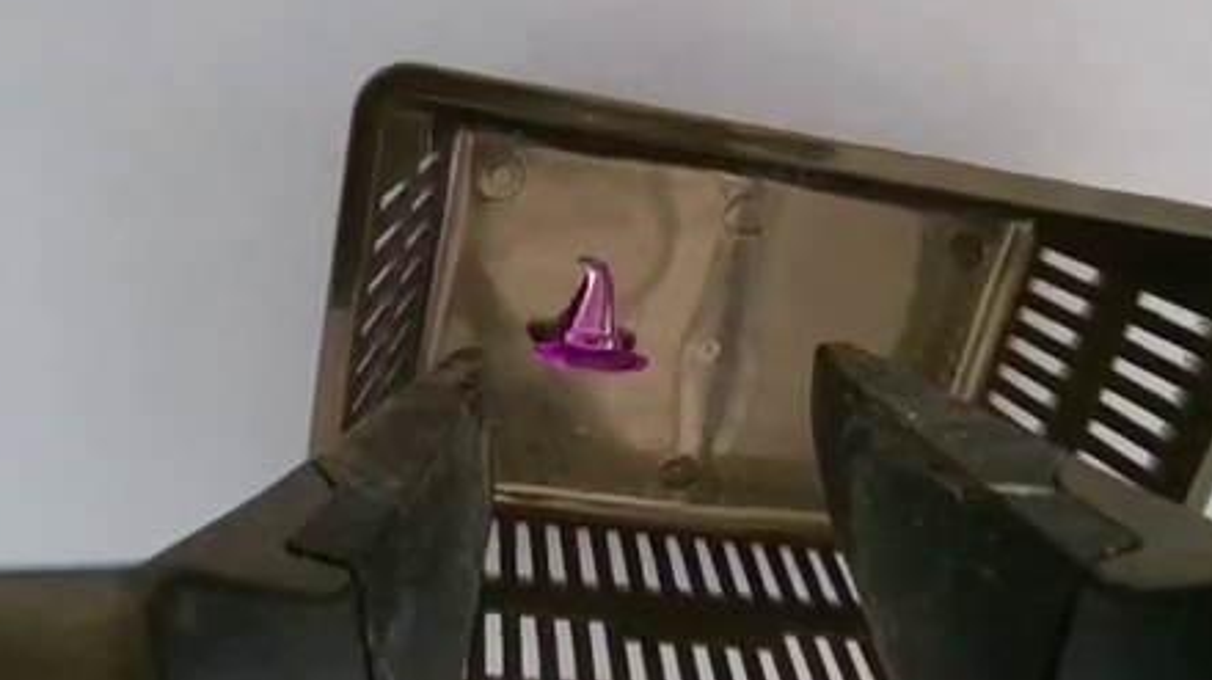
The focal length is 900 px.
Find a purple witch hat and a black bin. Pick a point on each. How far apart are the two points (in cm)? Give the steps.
Purple witch hat: at (585, 323), depth ~ 18.3 cm
Black bin: at (791, 348), depth ~ 19.3 cm
Gap in the image plane ~ 4.5 cm
Depth gap = 19.3 - 18.3 = 1.0 cm
Distance = sqrt(gap in the image plane**2 + depth gap**2) = sqrt(4.5**2 + 1.0**2) = 4.6 cm
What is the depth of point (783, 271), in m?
0.19
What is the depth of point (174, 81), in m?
0.17
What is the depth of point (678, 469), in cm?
19.7
